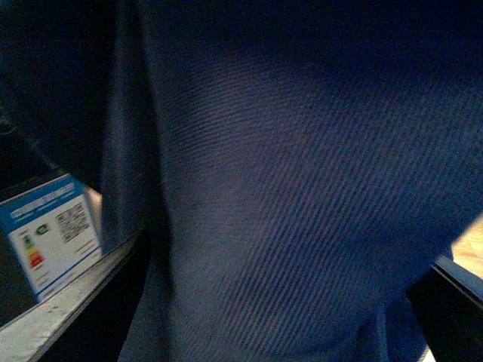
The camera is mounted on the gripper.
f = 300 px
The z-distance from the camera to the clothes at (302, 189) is 2.4 inches.
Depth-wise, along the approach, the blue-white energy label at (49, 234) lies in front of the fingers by 4.1 inches.
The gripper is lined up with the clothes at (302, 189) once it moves 0.1 inches to the right and 1.4 inches up.
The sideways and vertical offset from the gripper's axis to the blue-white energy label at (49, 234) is 6.3 inches to the left and 3.3 inches down.
